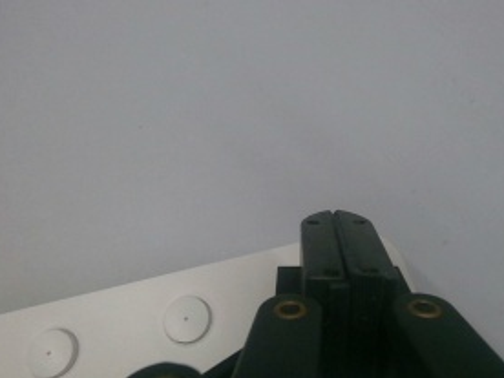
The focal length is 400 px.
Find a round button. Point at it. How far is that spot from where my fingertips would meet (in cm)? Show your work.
Where the fingertips would meet: pixel (321, 242), depth ≈ 11.2 cm
Round button: pixel (52, 353), depth ≈ 12.1 cm
Ahead = object depth − fingertip depth = 12.1 − 11.2 = 0.9 cm
Right of the fingertips ≈ -8.2 cm
Down from the fingertips ≈ 3.5 cm
Distance = √(ahead² + right² + down²) = √(0.9² + (-8.2)² + 3.5²) = 9.0 cm
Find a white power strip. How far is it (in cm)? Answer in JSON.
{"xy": [15, 375], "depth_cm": 12.0}
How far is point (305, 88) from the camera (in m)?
0.199
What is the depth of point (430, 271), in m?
0.164
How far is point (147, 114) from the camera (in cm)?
19.3
